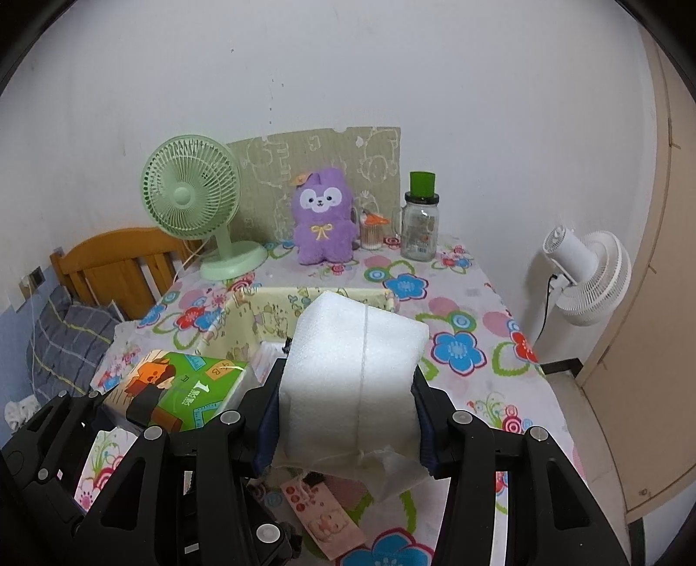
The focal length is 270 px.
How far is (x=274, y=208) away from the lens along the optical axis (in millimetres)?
638

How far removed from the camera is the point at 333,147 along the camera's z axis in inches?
21.65

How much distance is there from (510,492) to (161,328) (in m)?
0.54

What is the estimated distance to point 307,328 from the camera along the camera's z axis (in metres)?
0.10

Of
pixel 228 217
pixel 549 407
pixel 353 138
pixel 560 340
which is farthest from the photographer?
pixel 560 340

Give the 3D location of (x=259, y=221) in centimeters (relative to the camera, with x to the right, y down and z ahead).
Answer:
(-22.7, -20.2, 65.6)

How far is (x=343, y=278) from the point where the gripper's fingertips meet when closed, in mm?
391

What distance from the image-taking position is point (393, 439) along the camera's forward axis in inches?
3.06

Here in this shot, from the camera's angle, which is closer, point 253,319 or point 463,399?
point 463,399

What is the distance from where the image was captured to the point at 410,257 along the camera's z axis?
556 millimetres

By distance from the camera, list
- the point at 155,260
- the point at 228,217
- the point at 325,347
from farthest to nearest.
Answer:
the point at 155,260 → the point at 228,217 → the point at 325,347

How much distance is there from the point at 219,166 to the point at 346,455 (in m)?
0.48

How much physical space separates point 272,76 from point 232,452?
0.68 meters

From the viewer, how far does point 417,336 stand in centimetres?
10.6

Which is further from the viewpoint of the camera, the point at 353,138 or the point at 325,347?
the point at 353,138

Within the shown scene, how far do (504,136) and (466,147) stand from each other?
0.12 meters

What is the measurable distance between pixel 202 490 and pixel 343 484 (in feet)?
0.71

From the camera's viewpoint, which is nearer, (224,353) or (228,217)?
(224,353)

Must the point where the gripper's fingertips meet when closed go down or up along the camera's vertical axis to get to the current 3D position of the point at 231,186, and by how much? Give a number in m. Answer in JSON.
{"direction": "up", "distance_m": 0.239}

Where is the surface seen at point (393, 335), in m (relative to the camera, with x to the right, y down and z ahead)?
(0.018, 0.014, 0.101)

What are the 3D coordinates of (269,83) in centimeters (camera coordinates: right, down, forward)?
(-17.6, -49.5, 45.1)

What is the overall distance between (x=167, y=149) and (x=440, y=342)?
1.831ft

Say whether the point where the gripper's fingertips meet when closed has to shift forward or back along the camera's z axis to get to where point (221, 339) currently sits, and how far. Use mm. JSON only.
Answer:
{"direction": "forward", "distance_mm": 142}

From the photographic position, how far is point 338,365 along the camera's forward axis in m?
0.09

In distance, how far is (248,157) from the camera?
1.835 feet

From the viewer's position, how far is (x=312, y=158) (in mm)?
565

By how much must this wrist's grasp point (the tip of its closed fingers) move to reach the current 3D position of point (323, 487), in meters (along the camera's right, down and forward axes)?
(-0.022, 0.138, 0.074)
